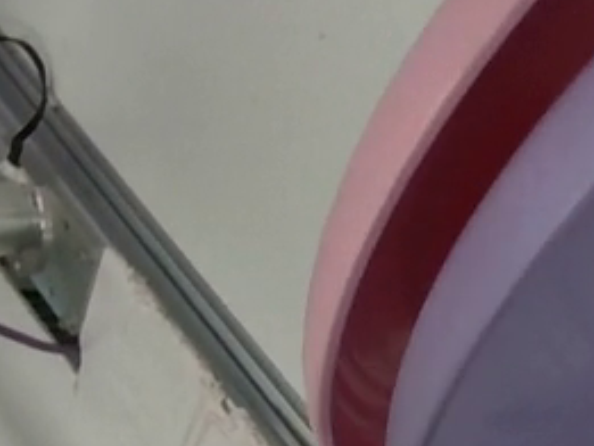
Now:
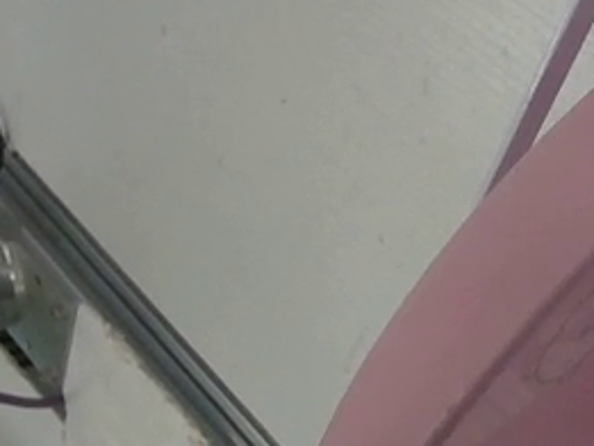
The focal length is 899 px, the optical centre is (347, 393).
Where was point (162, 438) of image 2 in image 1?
[173, 382]
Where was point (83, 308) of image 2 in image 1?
[107, 252]
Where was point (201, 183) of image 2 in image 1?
[234, 122]
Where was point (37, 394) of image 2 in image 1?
[53, 340]
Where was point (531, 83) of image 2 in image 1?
hidden
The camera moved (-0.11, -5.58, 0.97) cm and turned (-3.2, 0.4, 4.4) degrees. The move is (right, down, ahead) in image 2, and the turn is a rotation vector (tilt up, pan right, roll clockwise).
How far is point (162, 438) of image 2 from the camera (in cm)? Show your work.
Same point in image 1: (173, 382)
Lens distortion: small
Without the rotation = (173, 382) rotated by (3.2, -0.4, -4.4) degrees = (164, 345)
Shift in y = 345 - 438 = -93 px
Pixels from centre = 345 - 393 = -48 px
Depth = (focal length * move down - pixels from centre * move ahead) / shift = (899 * (-5.58) - (-48) * 0.97) / (-93) = (-5016.42 - (-46.56)) / (-93) = -4969.86 / (-93) = 53.4 cm
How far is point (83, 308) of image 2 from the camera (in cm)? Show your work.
Same point in image 1: (107, 252)
Lens distortion: small
Without the rotation = (107, 252) rotated by (3.2, -0.4, -4.4) degrees = (86, 219)
Shift in y = 219 - 308 = -89 px
Pixels from centre = 219 - 393 = -174 px
Depth = (focal length * move down - pixels from centre * move ahead) / shift = (899 * (-5.58) - (-174) * 0.97) / (-89) = (-5016.42 - (-168.78)) / (-89) = -4847.64 / (-89) = 54.5 cm
